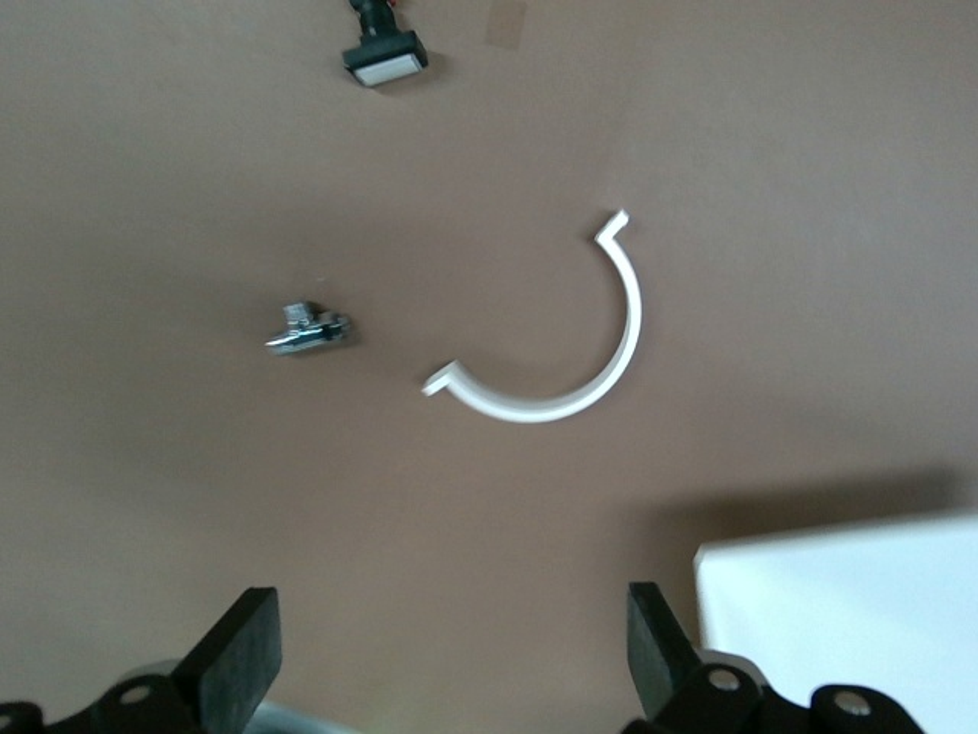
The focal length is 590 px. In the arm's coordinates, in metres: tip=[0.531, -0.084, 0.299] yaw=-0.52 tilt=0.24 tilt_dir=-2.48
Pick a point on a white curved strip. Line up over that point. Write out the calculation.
White curved strip: pixel (500, 405)
Going straight down, the gripper lands at: (515, 334)
Gap right in the image ≈ -0.011 m
Gap up in the image ≈ -0.053 m
Image right, in the arm's axes = (cos(yaw), sin(yaw)) = (cos(-0.52), sin(-0.52)) = (0.868, -0.497)
Image up, in the arm's axes = (-sin(yaw), cos(yaw)) = (0.497, 0.868)
Move = gap right × image right + gap up × image up = -0.011 × (0.868, -0.497) + (-0.053) × (0.497, 0.868) = (-0.036, -0.041) m
Goal = tip + move = (0.531, -0.084) + (-0.036, -0.041) = (0.495, -0.125) m
Length of the move = √((-0.036)² + (-0.041)²) = 0.055 m
Lined up before the move (within 0.02 m)? 0.055 ≥ 0.02, so no
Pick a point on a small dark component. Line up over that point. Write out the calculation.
Small dark component: pixel (314, 328)
Going straight down, the gripper lands at: (515, 334)
Gap right in the image ≈ -0.153 m
Gap up in the image ≈ 0.009 m
Image right, in the arm's axes = (cos(yaw), sin(yaw)) = (cos(-0.52), sin(-0.52)) = (0.868, -0.497)
Image up, in the arm's axes = (-sin(yaw), cos(yaw)) = (0.497, 0.868)
Move = gap right × image right + gap up × image up = -0.153 × (0.868, -0.497) + 0.009 × (0.497, 0.868) = (-0.128, 0.084) m
Goal = tip + move = (0.531, -0.084) + (-0.128, 0.084) = (0.403, 0.000) m
Length of the move = √((-0.128)² + 0.084²) = 0.153 m
Lined up before the move (within 0.02 m)? 0.153 ≥ 0.02, so no
